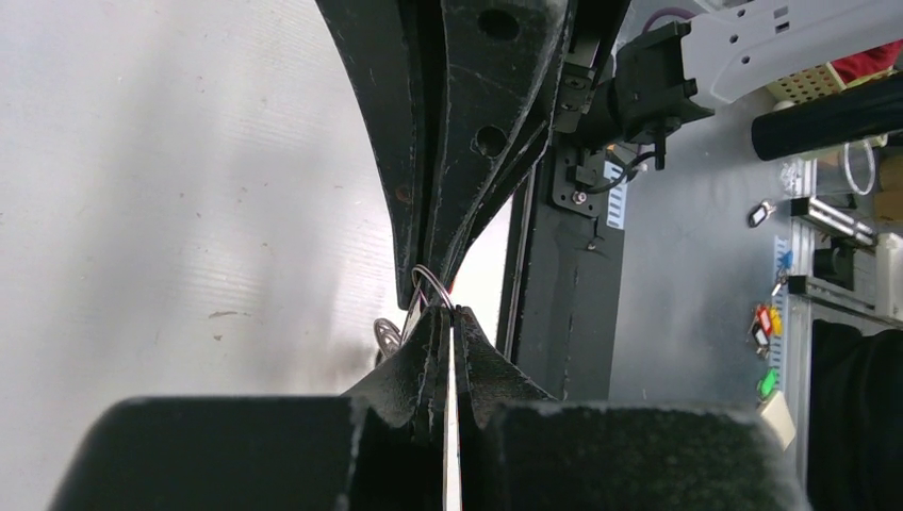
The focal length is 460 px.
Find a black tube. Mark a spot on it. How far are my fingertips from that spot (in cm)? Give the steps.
Where the fingertips would meet: pixel (453, 316), depth ≈ 14.9 cm
Black tube: pixel (857, 114), depth ≈ 57.3 cm
Forward = object depth − fingertip depth = 57.3 − 14.9 = 42.4 cm
Right of the fingertips ≈ 50.3 cm
Down from the fingertips ≈ -20.0 cm
Straight-line distance = √(forward² + right² + down²) = √(42.4² + 50.3² + (-20.0)²) = 68.8 cm
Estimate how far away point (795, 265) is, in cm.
71.9
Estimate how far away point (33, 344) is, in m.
0.271
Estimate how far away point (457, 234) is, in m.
0.139
